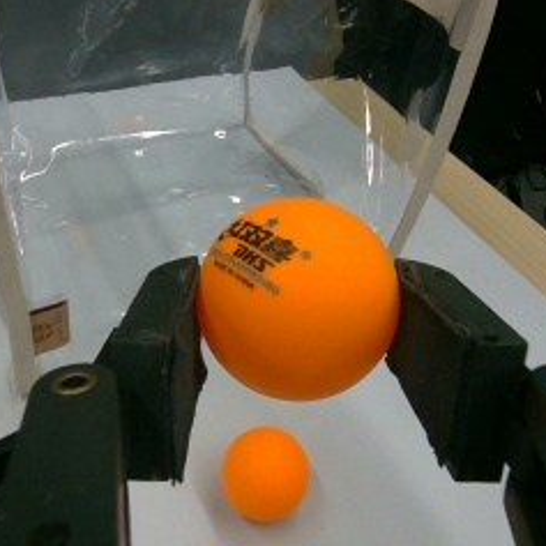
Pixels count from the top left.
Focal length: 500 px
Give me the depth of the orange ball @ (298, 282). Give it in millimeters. Around 70 mm.
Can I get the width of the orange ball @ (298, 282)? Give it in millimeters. Around 32 mm.
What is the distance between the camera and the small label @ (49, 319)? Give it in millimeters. Around 224 mm.
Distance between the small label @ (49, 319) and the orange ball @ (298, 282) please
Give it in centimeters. Around 18.4 cm.
